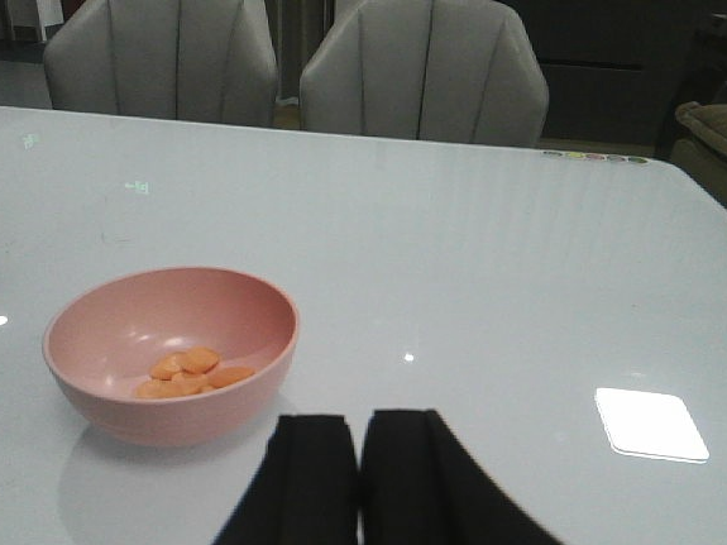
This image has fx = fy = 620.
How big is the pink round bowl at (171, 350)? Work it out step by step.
Actual span ≈ 12.4 cm
Opposite edges: (44, 356), (291, 356)
Span in pixels = 291 − 44 = 247 px
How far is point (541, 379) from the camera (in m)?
0.41
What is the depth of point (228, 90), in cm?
131.8
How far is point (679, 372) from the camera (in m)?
0.43
